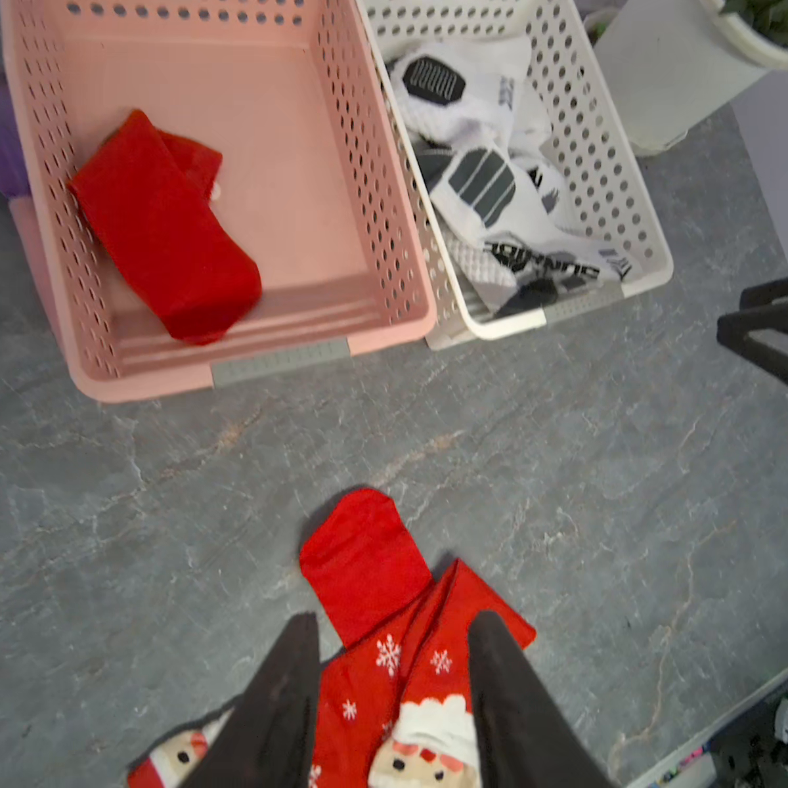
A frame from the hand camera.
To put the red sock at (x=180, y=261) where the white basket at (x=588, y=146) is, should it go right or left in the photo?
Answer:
Right
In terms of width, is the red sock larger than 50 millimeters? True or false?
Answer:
True
